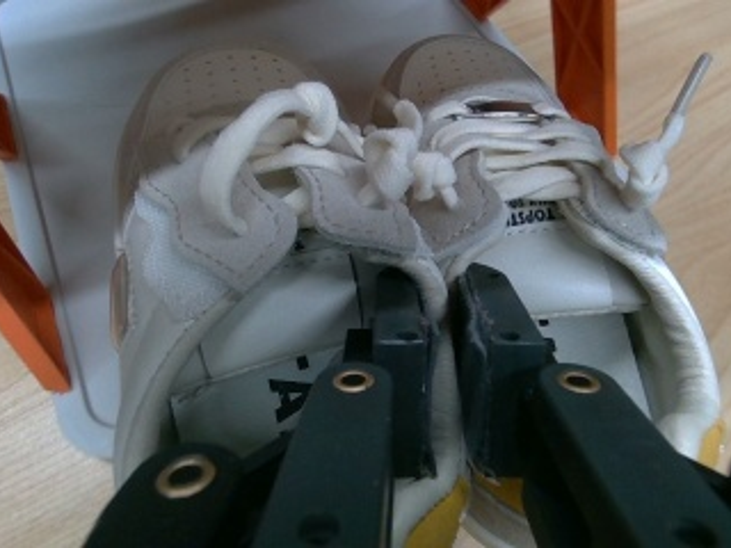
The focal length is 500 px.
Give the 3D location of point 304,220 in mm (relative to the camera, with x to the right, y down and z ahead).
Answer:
(-11, -10, 94)

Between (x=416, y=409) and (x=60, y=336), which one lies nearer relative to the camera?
(x=416, y=409)

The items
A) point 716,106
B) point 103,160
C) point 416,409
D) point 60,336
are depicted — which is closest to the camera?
point 416,409

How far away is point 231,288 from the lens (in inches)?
3.28

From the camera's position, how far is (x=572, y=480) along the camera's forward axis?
0.057 metres

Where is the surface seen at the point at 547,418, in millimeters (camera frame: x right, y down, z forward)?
(24, 19, 65)

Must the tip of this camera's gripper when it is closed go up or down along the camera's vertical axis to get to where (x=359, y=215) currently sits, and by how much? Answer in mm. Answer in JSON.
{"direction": "up", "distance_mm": 18}

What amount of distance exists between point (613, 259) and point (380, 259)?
2.00 inches

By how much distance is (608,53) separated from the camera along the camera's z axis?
199 millimetres

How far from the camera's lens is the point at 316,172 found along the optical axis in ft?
0.311

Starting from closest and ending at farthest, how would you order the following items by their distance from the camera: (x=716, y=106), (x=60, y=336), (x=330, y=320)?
(x=330, y=320)
(x=60, y=336)
(x=716, y=106)

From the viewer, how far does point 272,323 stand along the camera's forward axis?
0.312 feet

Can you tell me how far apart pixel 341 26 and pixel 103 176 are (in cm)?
14.1

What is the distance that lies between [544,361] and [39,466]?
0.175 meters

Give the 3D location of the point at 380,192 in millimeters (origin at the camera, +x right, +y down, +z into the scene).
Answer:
(3, -15, 92)

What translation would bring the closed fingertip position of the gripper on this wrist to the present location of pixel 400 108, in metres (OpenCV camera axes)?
(-0.007, -0.046, 0.001)

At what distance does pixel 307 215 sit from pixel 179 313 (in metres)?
0.028

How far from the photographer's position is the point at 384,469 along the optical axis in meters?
0.055

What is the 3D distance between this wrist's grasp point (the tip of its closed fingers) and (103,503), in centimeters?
13.3

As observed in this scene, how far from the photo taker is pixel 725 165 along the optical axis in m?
0.235

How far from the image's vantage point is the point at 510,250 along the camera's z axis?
103 millimetres

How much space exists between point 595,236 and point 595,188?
0.010 m

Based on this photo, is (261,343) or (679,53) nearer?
(261,343)

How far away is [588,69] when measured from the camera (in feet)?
0.686

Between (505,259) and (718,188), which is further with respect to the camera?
(718,188)

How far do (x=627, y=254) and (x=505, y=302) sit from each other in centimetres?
3.2

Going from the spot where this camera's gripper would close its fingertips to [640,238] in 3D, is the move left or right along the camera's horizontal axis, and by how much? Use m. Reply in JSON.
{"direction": "right", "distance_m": 0.040}
